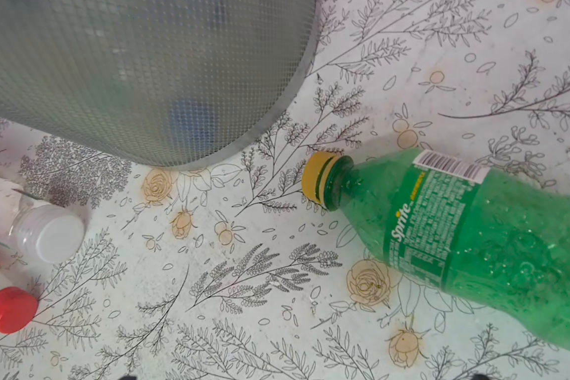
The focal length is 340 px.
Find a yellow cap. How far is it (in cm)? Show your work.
Pixel: (320, 164)
Edge pixels: (311, 199), (325, 151)
Span in pixels = √((325 − 311)² + (199 − 151)²) = 50 px
Actual span ≈ 2.8 cm
Depth = focal length × actual span ÷ span in pixels = 340 × 2.8 ÷ 50 = 19.0 cm
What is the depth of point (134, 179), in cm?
27.4
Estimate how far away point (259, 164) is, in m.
0.243
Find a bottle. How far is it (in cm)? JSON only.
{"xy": [559, 259], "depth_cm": 12.8}
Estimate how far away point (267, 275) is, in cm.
22.6
